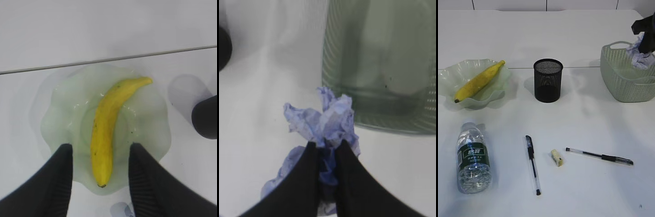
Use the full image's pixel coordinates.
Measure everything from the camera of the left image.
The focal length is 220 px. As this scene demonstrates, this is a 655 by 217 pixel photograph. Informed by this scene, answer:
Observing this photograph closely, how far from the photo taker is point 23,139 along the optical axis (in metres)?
0.403

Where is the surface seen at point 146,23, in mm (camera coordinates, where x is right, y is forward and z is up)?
(83, 492, 187)

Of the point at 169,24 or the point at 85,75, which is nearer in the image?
the point at 85,75

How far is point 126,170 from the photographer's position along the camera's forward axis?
39.7 cm

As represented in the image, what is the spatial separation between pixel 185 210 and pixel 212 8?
0.573 metres

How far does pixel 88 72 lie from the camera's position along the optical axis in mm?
397

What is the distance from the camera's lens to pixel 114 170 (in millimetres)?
388

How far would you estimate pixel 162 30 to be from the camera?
1.620ft

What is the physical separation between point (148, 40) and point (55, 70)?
0.210 m

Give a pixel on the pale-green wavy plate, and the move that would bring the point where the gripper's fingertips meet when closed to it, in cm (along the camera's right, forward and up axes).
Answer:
(60, 97), offset (-8.1, 26.4, 4.7)

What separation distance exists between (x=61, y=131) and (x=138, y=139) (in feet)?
0.485

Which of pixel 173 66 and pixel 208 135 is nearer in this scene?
pixel 208 135

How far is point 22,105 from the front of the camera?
1.364ft

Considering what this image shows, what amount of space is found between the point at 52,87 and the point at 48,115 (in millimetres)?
79

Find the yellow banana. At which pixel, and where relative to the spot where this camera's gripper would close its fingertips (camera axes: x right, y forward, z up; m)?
(108,129), offset (0.004, 0.266, -0.009)

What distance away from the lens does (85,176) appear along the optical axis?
366mm

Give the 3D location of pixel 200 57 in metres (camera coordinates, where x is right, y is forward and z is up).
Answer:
(0.199, 0.493, 0.110)

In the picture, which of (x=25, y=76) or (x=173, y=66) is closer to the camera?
(x=25, y=76)

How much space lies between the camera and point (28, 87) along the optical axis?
424mm
